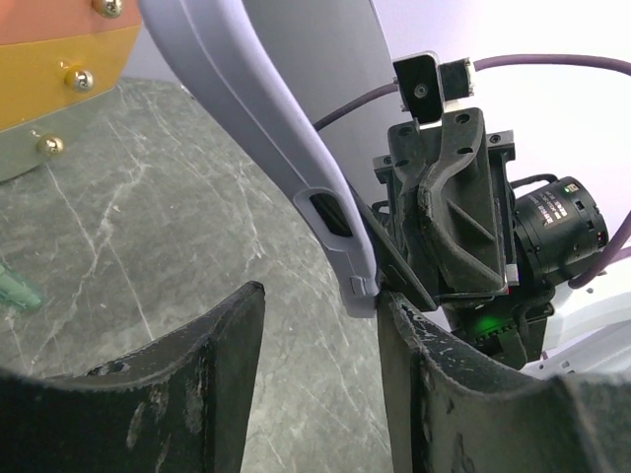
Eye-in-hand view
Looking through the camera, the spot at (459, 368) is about 0.074 metres away.
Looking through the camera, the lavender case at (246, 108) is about 0.057 metres away.
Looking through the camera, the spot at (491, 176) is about 0.232 metres away.
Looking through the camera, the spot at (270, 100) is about 0.056 metres away.
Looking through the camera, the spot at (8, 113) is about 0.341 metres away.
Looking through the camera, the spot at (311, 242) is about 0.733 metres away.
